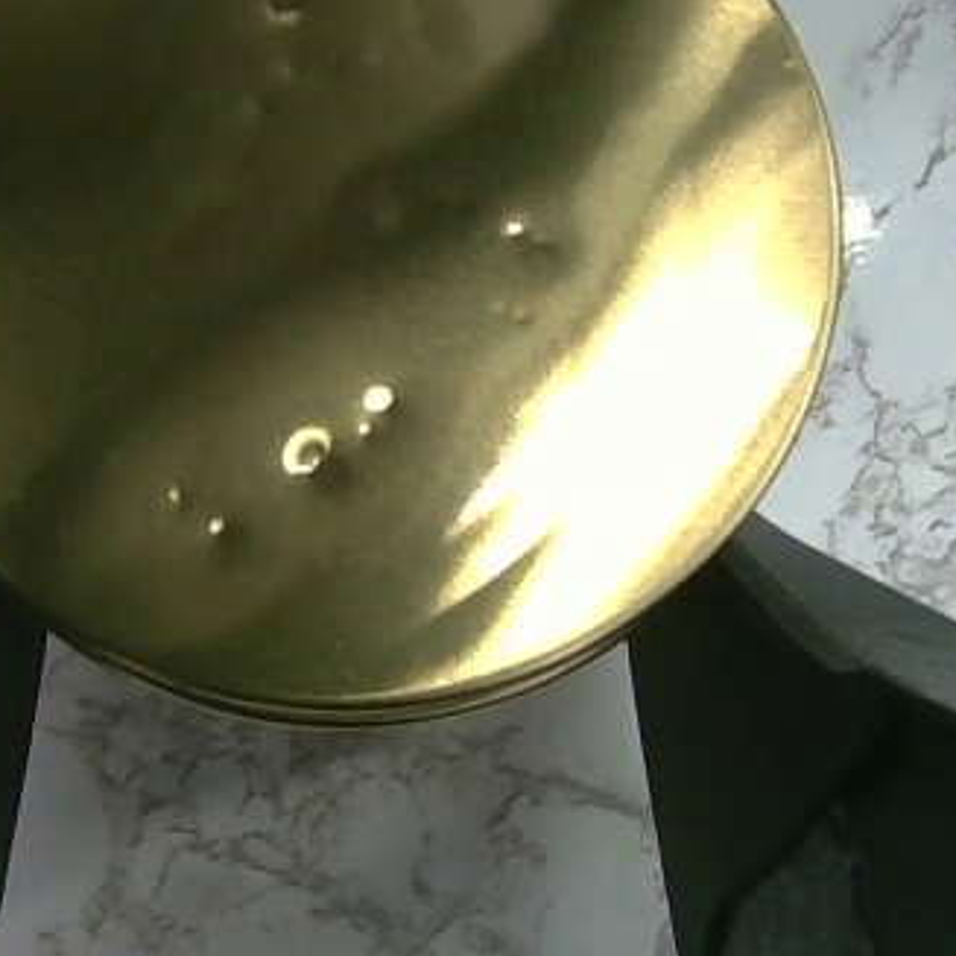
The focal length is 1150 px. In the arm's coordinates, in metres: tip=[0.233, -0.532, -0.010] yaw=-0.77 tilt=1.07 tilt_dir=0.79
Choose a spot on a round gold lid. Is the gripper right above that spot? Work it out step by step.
Round gold lid: pixel (346, 258)
Where the gripper would land: (340, 472)
Gap right in the picture: about 0.000 m
Gap up in the picture: about 0.013 m
Picture right, in the arm's axes = (cos(yaw), sin(yaw)) = (cos(-0.77), sin(-0.77)) = (0.718, -0.696)
Picture up, in the arm's axes = (-sin(yaw), cos(yaw)) = (0.696, 0.718)
Move = gap right * picture right + gap up * picture up = 0.000 * (0.718, -0.696) + 0.013 * (0.696, 0.718) = (0.009, 0.009) m
Goal = tip + move = (0.233, -0.532) + (0.009, 0.009) = (0.242, -0.523) m
Distance to move = sqrt(0.009^2 + 0.009^2) = 0.013 m
Lined up (within 0.02 m)? 0.013 < 0.02, so yes
